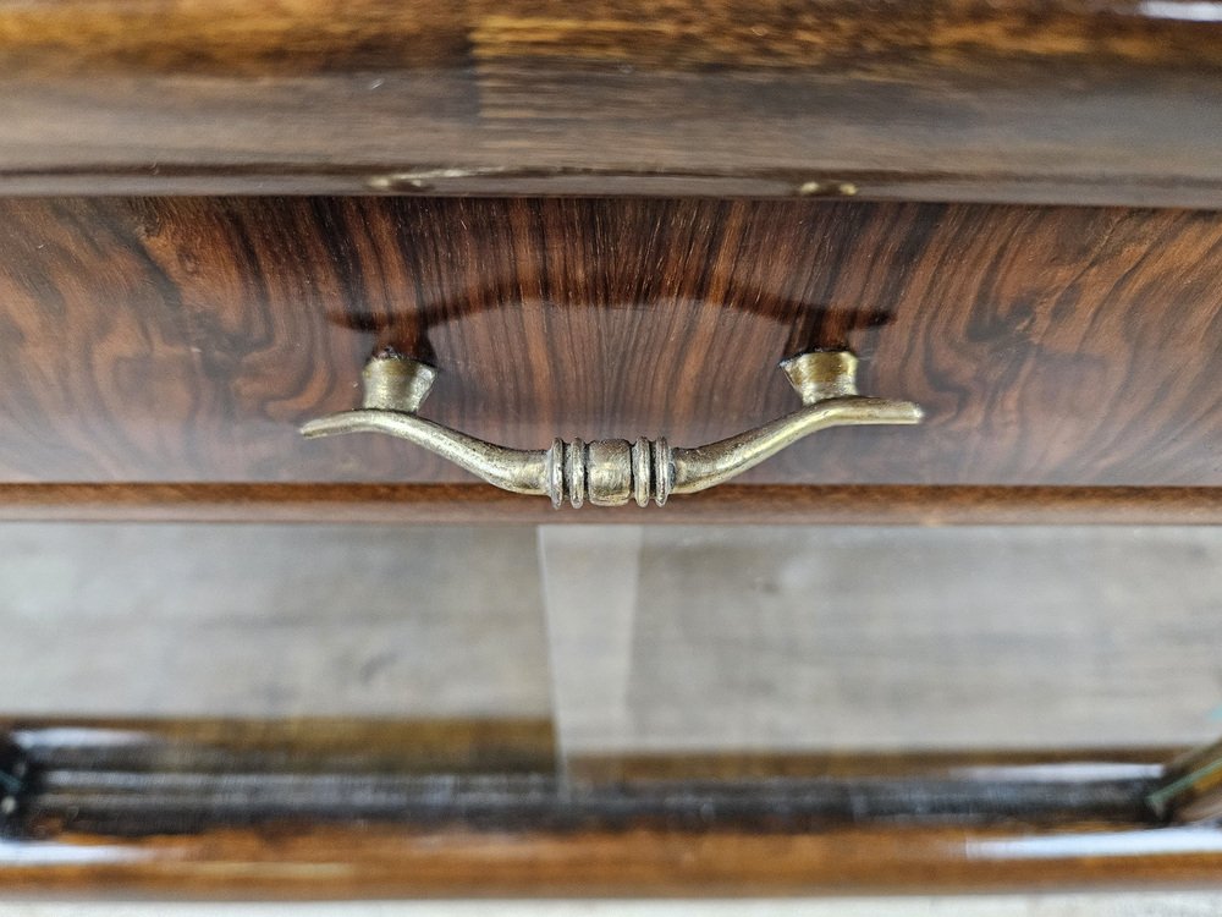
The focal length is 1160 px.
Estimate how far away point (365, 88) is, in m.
0.194
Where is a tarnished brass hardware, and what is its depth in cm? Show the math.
Pixel: (614, 459)
Edges: (306, 434), (917, 419)
Size in the image = sqrt((917 - 306)^2 + (434 - 419)^2) = 611 px
Real size: about 13.5 cm
Distance from the camera = focal length * real size / size in the image = 1160 * 13.5 / 611 = 25.6 cm
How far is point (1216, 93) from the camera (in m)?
0.194
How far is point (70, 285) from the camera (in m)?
0.246
